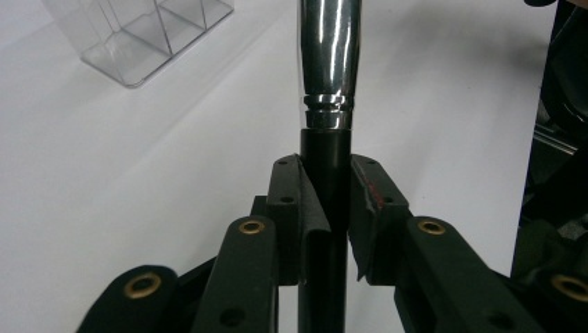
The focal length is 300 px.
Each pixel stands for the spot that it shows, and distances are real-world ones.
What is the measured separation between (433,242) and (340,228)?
0.038 m

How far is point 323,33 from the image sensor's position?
0.316 feet

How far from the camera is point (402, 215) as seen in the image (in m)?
0.078

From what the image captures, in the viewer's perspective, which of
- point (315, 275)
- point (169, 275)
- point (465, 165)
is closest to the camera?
point (169, 275)

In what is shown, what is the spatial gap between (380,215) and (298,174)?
0.097 ft

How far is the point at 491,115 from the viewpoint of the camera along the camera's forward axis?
0.373m

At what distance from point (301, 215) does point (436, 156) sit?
304 mm

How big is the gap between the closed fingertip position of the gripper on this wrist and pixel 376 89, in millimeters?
308

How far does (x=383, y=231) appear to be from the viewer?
0.255ft

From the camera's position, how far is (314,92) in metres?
0.101

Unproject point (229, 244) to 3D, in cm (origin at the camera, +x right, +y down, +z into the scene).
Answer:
(-1.5, 1.8, 6.8)

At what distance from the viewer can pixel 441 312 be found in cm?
5.5

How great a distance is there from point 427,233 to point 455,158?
0.306m

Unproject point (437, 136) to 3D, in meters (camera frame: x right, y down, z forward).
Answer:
(0.167, -0.035, 0.351)

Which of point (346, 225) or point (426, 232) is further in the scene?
point (346, 225)

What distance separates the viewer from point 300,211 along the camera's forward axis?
7.8 cm

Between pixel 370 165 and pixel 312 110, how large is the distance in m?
0.027

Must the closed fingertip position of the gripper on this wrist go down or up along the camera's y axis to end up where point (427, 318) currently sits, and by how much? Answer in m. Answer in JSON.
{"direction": "down", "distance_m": 0.026}

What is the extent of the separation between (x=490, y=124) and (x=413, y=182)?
0.461 feet

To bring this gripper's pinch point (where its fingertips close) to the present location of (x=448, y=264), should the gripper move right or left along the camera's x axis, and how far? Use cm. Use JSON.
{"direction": "right", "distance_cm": 2.2}

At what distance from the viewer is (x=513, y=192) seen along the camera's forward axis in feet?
1.044

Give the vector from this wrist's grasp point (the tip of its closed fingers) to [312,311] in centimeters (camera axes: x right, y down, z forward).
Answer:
(-0.3, 4.1, -1.4)

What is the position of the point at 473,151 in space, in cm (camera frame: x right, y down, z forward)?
(20.6, -1.7, 34.3)

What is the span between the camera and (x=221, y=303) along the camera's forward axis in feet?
0.175

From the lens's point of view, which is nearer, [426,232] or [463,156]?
[426,232]

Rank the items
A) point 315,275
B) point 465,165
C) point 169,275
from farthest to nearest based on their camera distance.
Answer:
point 465,165
point 315,275
point 169,275

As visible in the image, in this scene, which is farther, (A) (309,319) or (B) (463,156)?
(B) (463,156)
